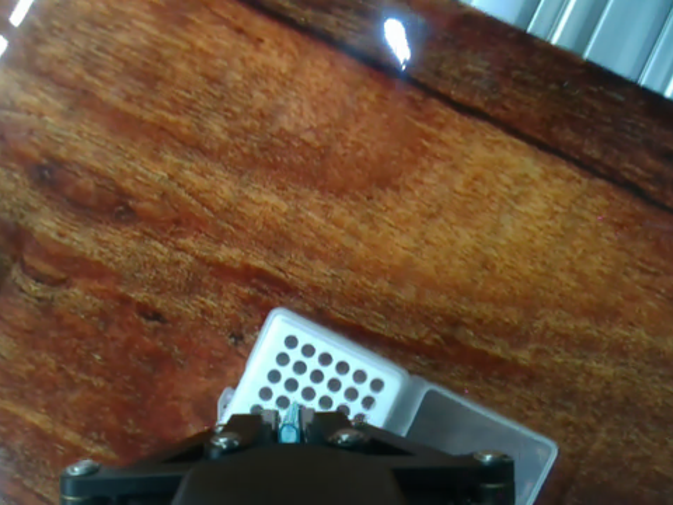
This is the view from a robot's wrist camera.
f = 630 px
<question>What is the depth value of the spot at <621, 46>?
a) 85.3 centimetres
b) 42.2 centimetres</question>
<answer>b) 42.2 centimetres</answer>
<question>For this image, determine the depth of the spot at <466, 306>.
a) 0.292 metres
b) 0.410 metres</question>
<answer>b) 0.410 metres</answer>
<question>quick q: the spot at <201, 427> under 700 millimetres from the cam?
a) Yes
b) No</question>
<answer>a) Yes</answer>
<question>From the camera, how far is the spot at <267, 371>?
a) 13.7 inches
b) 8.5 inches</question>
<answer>a) 13.7 inches</answer>
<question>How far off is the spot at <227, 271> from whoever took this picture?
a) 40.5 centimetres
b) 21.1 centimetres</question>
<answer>a) 40.5 centimetres</answer>
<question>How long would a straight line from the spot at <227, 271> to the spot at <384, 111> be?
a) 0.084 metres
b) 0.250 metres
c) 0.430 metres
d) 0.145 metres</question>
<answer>d) 0.145 metres</answer>
